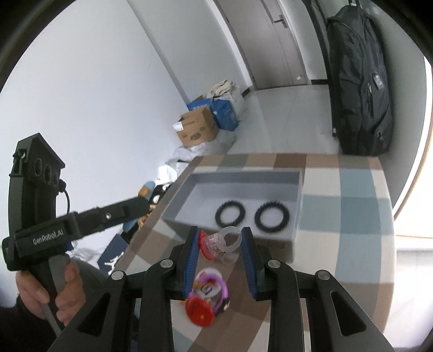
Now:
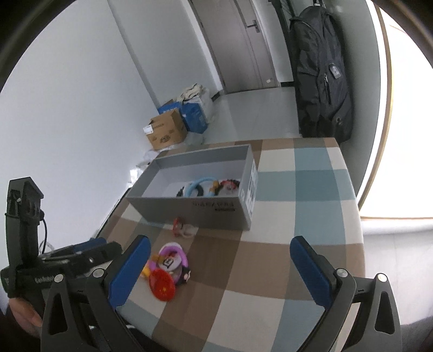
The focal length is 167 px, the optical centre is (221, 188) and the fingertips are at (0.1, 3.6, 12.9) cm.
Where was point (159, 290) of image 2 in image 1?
[196, 316]
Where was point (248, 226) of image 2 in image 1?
[292, 259]
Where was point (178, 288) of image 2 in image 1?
[216, 316]
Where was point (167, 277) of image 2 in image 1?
[205, 305]
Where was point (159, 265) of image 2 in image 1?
[197, 291]
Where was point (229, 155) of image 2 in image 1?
[276, 178]
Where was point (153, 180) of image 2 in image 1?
[189, 196]
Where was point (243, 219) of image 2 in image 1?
[289, 254]
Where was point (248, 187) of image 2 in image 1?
[297, 220]
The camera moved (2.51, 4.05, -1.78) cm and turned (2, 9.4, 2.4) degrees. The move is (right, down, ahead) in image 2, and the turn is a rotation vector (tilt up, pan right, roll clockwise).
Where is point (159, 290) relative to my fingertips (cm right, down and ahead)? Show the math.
Match in image 1: (196, 316)
Lens distortion: too large to triangulate
Depth ≈ 15.9 cm
Right of the camera ≈ -7.2 cm
Down from the camera ≈ 12.0 cm
From the fingertips = (right, down, depth) - fingertips = (-7.2, 12.0, 15.9) - (0.1, 3.6, 12.9) = (-7.3, 8.4, 3.0) cm
Between the fingers? no
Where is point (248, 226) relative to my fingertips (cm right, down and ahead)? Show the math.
Match in image 1: (292, 259)
Lens distortion: too large to triangulate
Depth ≈ 19.5 cm
Right of the camera ≈ 3.2 cm
Down from the camera ≈ 4.6 cm
From the fingertips = (right, down, depth) - fingertips = (3.2, 4.6, 19.5) - (0.1, 3.6, 12.9) = (3.1, 1.0, 6.6) cm
Between the fingers? no
